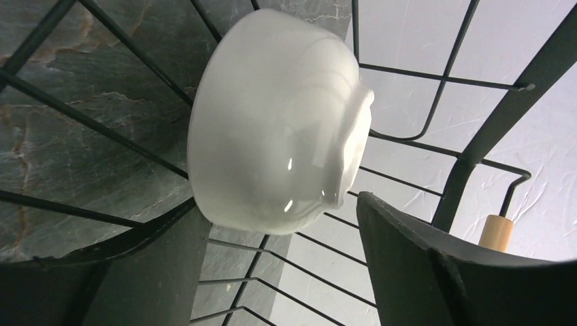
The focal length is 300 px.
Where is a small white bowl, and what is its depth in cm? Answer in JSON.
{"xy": [272, 115], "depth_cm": 9.9}
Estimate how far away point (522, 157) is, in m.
0.315
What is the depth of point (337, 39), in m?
0.117
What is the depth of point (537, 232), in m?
0.323
